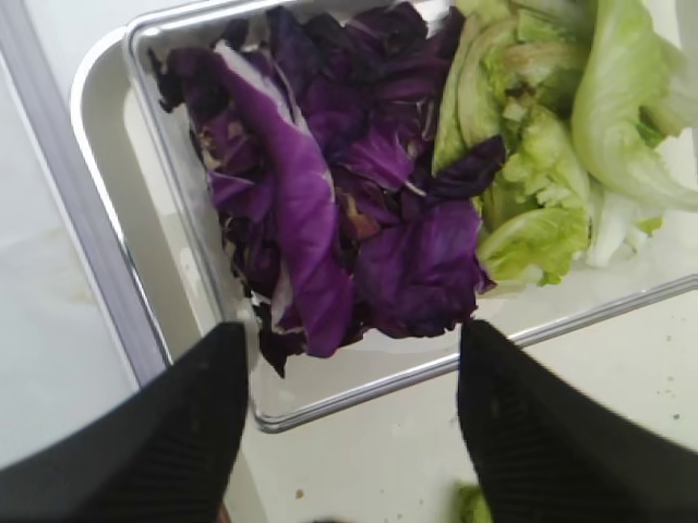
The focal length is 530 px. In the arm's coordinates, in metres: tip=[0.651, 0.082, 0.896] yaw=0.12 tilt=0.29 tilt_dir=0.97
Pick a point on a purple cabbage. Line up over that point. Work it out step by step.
Purple cabbage: pixel (327, 219)
Where the gripper would land: (315, 290)
Gap right in the picture ≈ 0.004 m
Gap up in the picture ≈ 0.025 m
Picture right, in the arm's axes = (cos(yaw), sin(yaw)) = (cos(0.12), sin(0.12)) = (0.993, 0.120)
Picture up, in the arm's axes = (-sin(yaw), cos(yaw)) = (-0.120, 0.993)
Move = gap right * picture right + gap up * picture up = 0.004 * (0.993, 0.120) + 0.025 * (-0.120, 0.993) = (0.001, 0.025) m
Target = tip + move = (0.651, 0.082) + (0.001, 0.025) = (0.652, 0.107) m
Distance to move = sqrt(0.001^2 + 0.025^2) = 0.025 m
Already lined up (within 0.02 m)? 0.025 >= 0.02, so no
